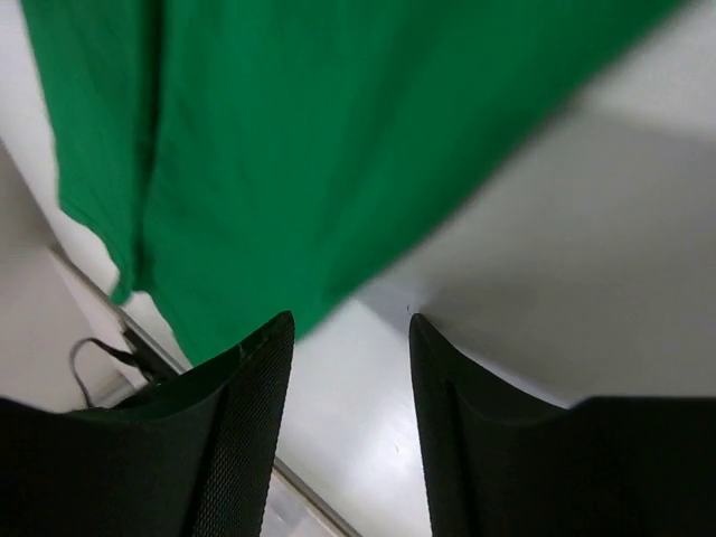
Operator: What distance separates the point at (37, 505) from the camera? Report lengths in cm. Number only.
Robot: 4.1
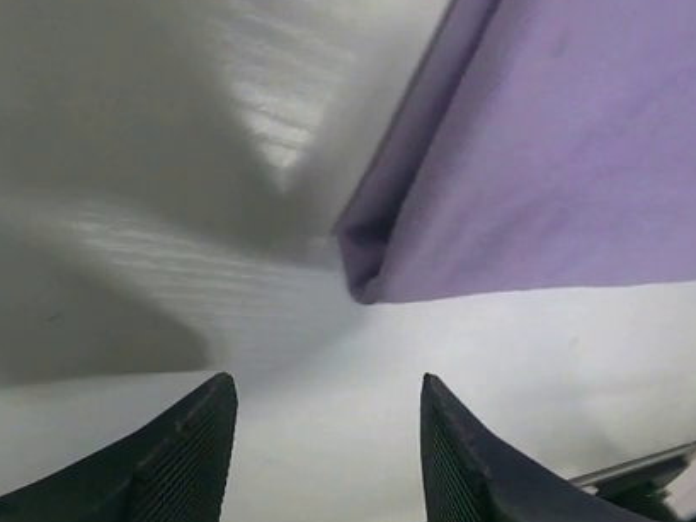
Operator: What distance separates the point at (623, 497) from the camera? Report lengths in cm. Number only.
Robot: 50.3
